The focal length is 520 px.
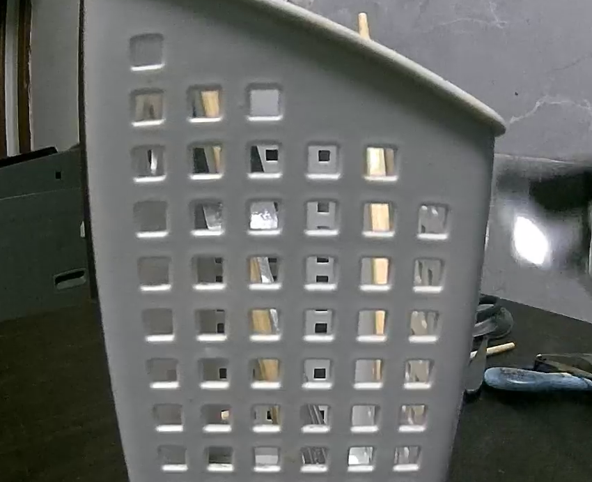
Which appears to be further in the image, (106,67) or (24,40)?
(24,40)

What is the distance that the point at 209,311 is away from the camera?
2.89 inches

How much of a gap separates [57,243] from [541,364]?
3.128ft

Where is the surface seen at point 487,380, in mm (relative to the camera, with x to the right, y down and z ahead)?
(116, 80, 295)

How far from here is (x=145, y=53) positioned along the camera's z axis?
0.217 feet

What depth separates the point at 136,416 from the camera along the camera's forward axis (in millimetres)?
75

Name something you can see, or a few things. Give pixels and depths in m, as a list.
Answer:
- dark counter (562, 466): 0.210 m
- white holder (283, 291): 0.073 m

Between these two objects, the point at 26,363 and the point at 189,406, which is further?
the point at 26,363

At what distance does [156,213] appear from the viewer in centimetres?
7.0

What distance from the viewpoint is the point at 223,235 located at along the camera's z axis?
0.071 metres

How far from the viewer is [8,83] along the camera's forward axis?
5.113 feet

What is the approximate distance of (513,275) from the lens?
0.473 m

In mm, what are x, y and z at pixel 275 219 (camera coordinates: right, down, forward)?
(-3, -3, 71)

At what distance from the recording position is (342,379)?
0.250 ft

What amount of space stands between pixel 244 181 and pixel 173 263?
0.049ft

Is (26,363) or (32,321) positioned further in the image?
(32,321)

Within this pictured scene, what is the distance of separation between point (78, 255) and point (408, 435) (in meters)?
1.088
